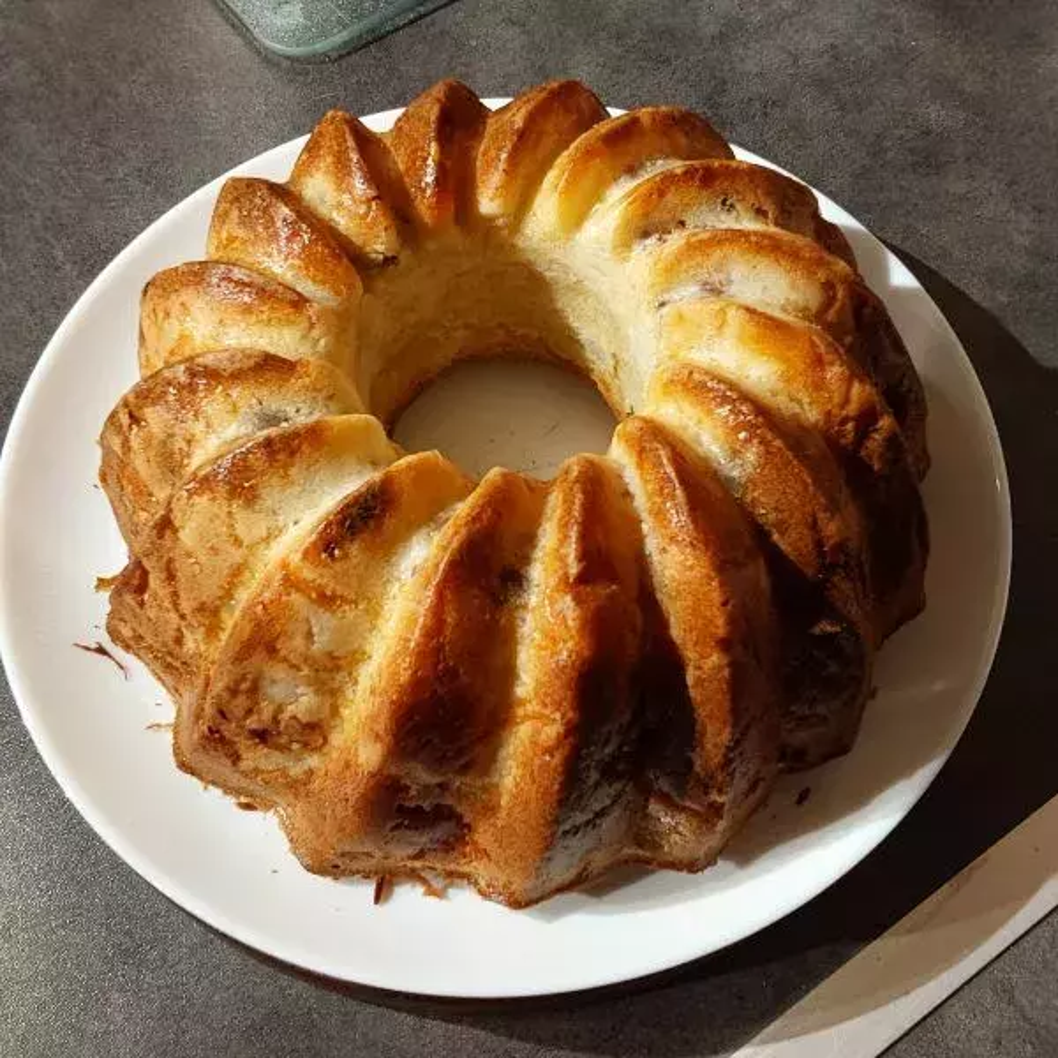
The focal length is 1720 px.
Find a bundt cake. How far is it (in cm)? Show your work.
Pixel: (517, 582)
Opposite edges: (143, 660), (891, 328)
Apparent span = sqrt((891 - 143)^2 + (660 - 328)^2) = 818 px
Real span ≈ 23.0 cm
Depth = focal length * real span / apparent span = 1720 * 23.0 / 818 = 48.4 cm
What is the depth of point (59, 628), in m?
0.540
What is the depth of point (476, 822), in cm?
47.5
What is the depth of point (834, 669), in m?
0.486
